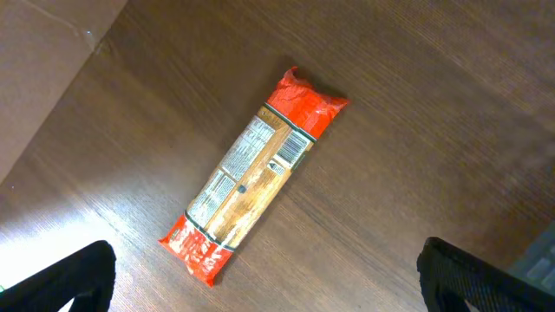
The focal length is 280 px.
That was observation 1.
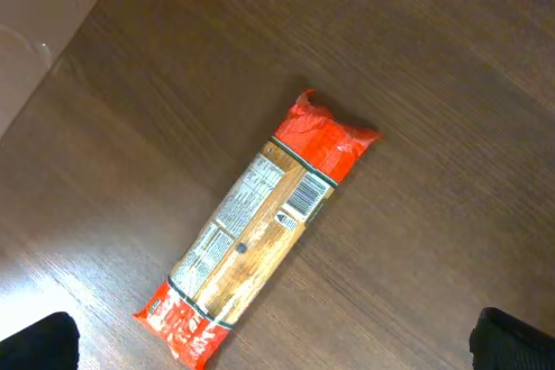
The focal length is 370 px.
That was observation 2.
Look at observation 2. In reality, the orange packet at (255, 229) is 8.4 cm wide.
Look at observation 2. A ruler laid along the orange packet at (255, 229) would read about 28.3 cm.
